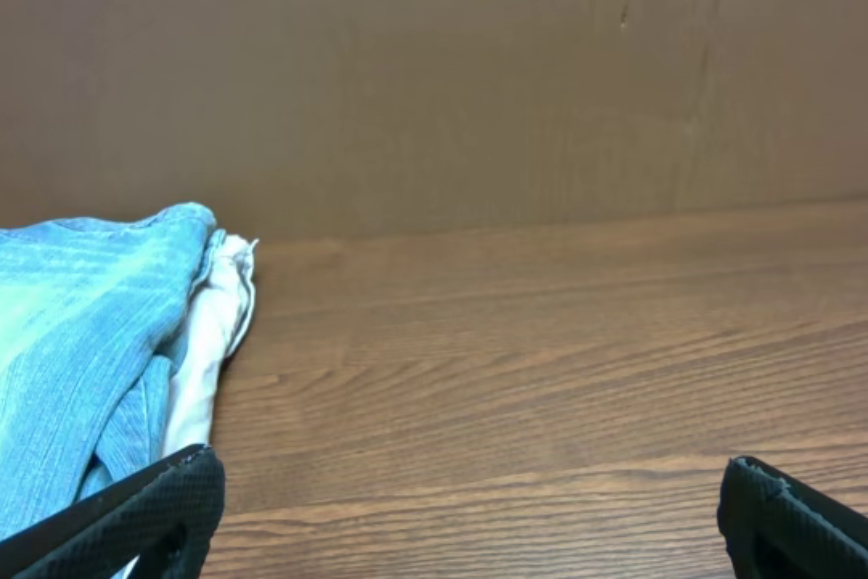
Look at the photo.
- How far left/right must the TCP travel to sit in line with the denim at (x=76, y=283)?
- About 11.1 in to the left, I think.
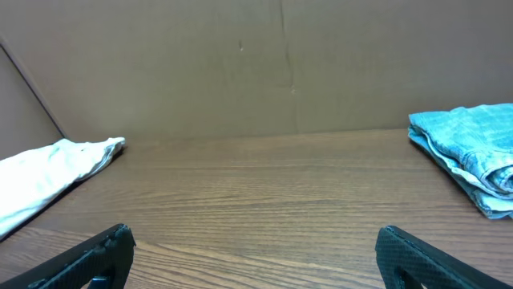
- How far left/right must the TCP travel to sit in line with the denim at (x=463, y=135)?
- About 12.0 in to the right, I think.
